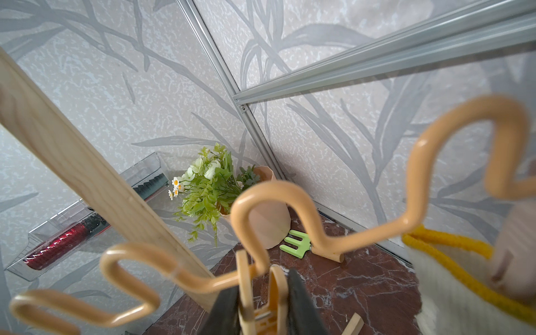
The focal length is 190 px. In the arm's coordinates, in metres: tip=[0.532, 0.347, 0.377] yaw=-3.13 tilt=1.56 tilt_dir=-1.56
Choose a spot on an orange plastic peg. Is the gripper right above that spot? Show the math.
Orange plastic peg: at (279, 290)
Going straight down, the gripper lands at: (262, 276)
Gap right in the picture ≈ 0.011 m
Gap up in the picture ≈ -0.013 m
Picture right, in the arm's axes = (cos(yaw), sin(yaw)) = (cos(-3.13), sin(-3.13)) = (-1.000, -0.012)
Picture up, in the arm's axes = (-sin(yaw), cos(yaw)) = (0.012, -1.000)
Move = gap right × picture right + gap up × picture up = 0.011 × (-1.000, -0.012) + (-0.013) × (0.012, -1.000) = (-0.011, 0.013) m
New position = tip + move = (0.532, 0.347) + (-0.011, 0.013) = (0.521, 0.360) m
Distance to move = √((-0.011)² + 0.013²) = 0.017 m
Lined up (within 0.02 m)? 0.017 < 0.02, so yes
